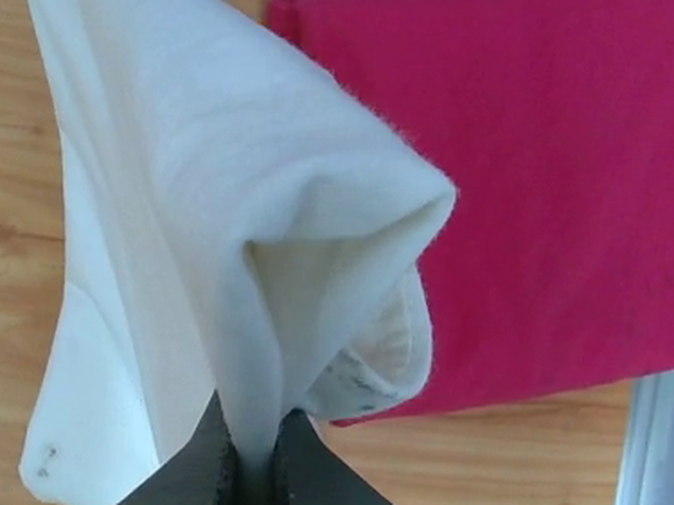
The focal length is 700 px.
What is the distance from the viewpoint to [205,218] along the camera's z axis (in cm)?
12.3

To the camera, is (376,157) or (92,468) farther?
(92,468)

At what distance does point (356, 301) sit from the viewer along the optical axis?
12.7 centimetres

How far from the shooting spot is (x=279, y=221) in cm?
12.0

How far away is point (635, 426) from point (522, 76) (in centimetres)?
22.5

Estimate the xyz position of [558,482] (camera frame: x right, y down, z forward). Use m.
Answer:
(0.126, 0.132, 0.403)

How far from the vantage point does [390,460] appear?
1.213ft

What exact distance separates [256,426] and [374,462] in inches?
10.65

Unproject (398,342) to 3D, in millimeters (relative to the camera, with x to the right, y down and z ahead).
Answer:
(12, 18, 139)

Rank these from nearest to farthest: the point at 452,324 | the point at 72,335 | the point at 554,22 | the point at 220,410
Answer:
the point at 220,410 → the point at 72,335 → the point at 452,324 → the point at 554,22

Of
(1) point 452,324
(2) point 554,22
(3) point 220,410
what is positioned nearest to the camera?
(3) point 220,410

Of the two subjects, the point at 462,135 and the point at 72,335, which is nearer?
the point at 72,335

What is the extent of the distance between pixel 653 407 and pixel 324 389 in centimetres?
37.7

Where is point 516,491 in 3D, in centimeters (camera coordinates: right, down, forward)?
(10.1, 13.5, 39.4)

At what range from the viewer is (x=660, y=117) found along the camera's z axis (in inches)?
15.28

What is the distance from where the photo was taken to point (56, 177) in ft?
1.044

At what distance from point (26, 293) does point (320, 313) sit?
23.4 cm

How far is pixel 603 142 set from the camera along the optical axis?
38.0 cm

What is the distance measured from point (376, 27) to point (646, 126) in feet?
0.506

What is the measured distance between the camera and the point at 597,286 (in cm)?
37.6

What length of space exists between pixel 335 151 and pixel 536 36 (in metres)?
0.285

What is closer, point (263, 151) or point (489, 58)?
point (263, 151)

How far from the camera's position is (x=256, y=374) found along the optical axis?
11.6cm
